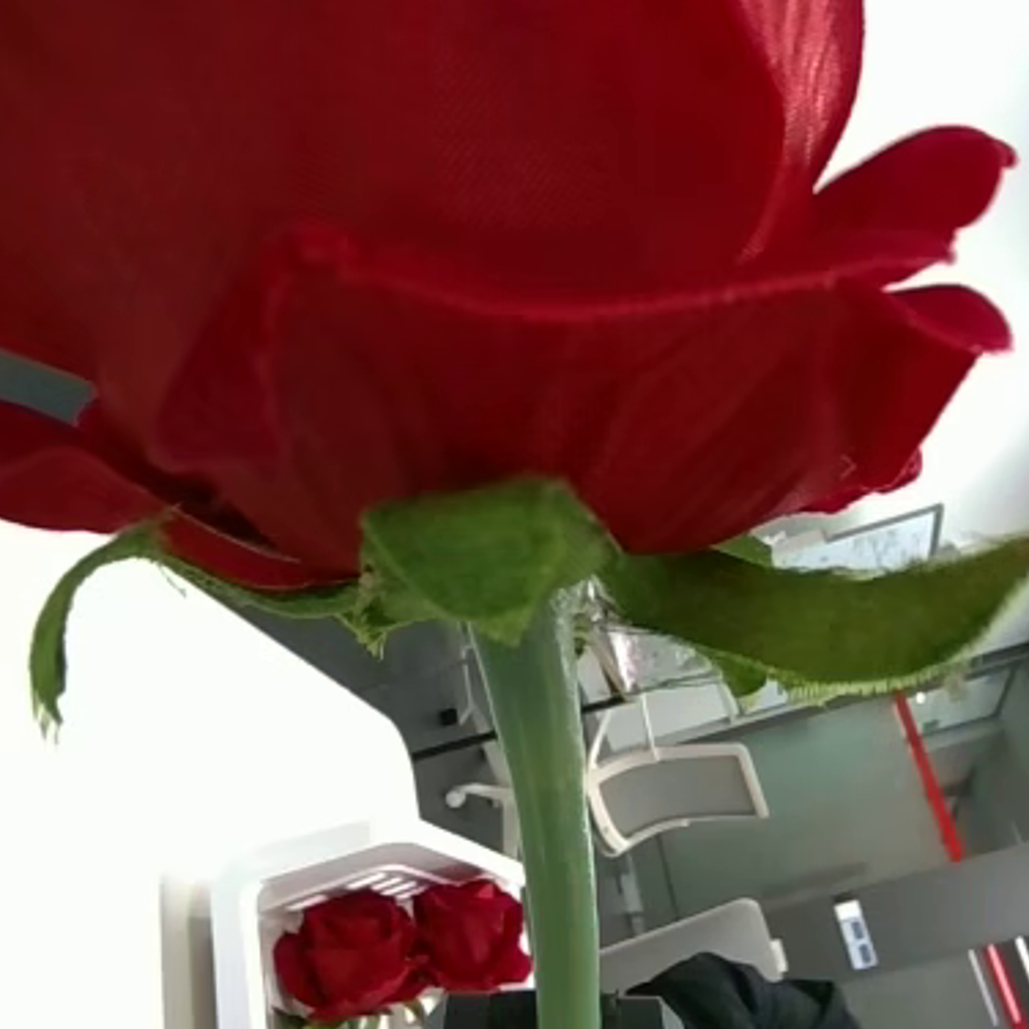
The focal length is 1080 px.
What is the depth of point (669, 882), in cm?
489.7
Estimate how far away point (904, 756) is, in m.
5.095
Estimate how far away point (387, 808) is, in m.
0.891
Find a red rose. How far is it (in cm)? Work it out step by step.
Location: (348, 956)
Edges: (278, 973), (414, 939)
Apparent size = sqrt((414 - 278)^2 + (973 - 939)^2) = 140 px
True size ≈ 8.0 cm
Distance = focal length * true size / apparent size = 1080 * 8.0 / 140 = 61.7 cm
